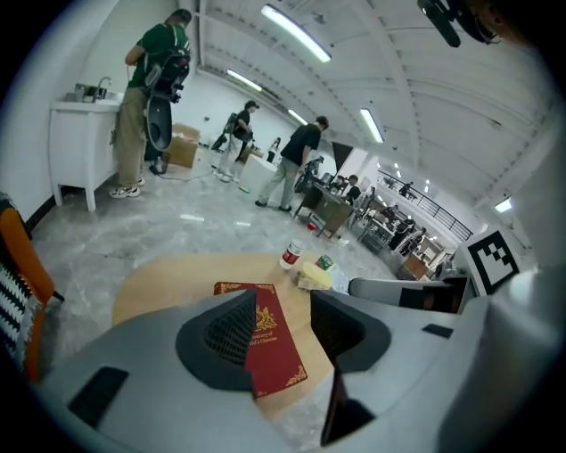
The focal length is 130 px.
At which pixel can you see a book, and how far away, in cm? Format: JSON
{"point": [269, 341], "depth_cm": 25}
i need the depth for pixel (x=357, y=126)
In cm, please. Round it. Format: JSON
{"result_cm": 310}
